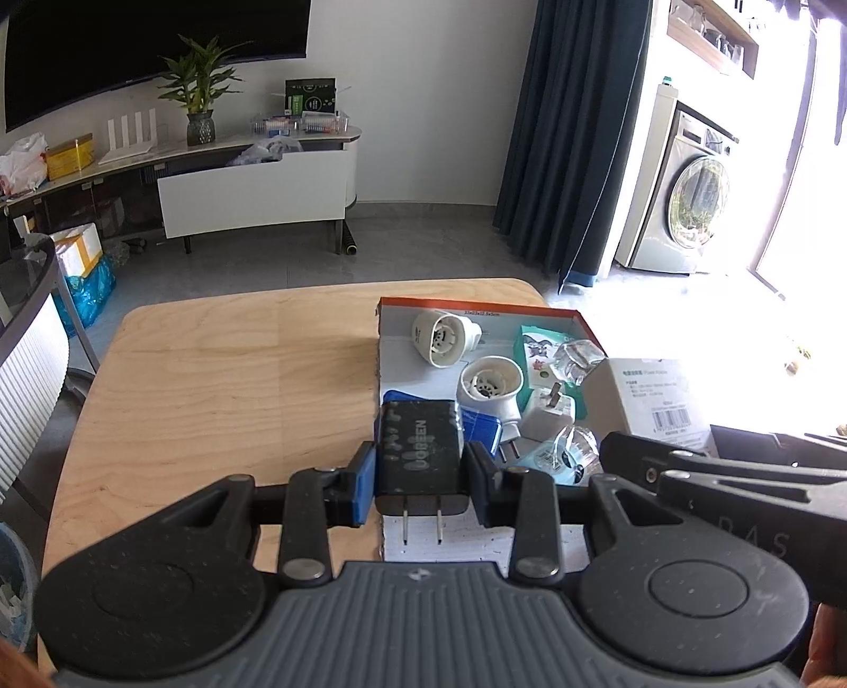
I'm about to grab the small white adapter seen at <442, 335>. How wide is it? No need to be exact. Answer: 0.06 m.
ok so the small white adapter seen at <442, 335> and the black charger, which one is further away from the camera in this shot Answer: The small white adapter.
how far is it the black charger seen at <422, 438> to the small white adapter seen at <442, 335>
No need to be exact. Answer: 0.24 m.
